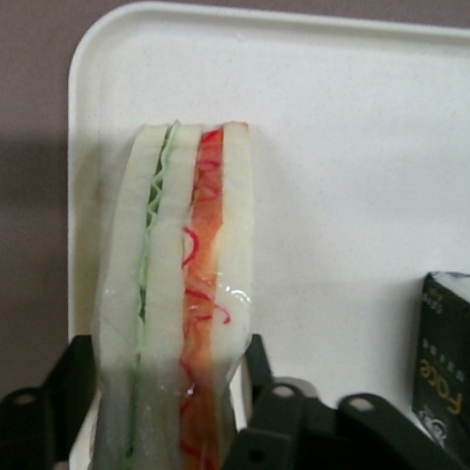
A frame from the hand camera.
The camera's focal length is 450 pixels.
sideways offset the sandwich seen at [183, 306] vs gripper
0.2 centimeters left.

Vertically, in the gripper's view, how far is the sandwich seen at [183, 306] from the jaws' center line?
2.4 centimeters up.

